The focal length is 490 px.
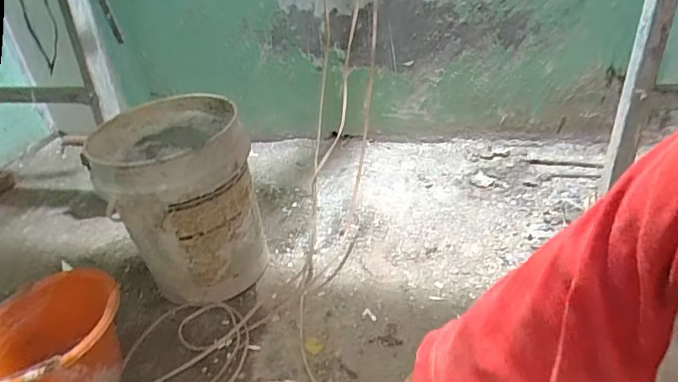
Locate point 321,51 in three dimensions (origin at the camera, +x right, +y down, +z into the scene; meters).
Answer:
(-0.052, -0.414, 1.464)

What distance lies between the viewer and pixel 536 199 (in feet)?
4.053

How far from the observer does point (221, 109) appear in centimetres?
105.6

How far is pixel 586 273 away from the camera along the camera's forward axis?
0.659 ft

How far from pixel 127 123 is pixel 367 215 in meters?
0.612

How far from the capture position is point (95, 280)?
0.931 m

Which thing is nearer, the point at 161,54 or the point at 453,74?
the point at 453,74

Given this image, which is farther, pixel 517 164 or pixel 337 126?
pixel 337 126

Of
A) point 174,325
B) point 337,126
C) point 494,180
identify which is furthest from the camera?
point 337,126

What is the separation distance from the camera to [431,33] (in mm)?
1327

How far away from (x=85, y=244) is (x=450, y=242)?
949 mm

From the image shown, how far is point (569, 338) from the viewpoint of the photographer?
20.2 centimetres

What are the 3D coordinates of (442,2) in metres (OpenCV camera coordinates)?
(0.264, -0.479, 1.248)

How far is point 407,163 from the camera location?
146.7 cm

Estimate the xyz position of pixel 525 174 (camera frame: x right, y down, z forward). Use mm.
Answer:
(507, -46, 1330)

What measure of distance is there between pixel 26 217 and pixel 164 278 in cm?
66.5

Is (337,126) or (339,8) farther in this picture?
(337,126)

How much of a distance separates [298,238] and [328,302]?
237mm

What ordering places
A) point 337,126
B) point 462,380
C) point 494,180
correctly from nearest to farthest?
1. point 462,380
2. point 494,180
3. point 337,126

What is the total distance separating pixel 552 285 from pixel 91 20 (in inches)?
55.55

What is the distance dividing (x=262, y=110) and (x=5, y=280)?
848mm

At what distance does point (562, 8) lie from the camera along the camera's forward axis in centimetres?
118.7

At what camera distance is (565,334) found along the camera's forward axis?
0.668 feet
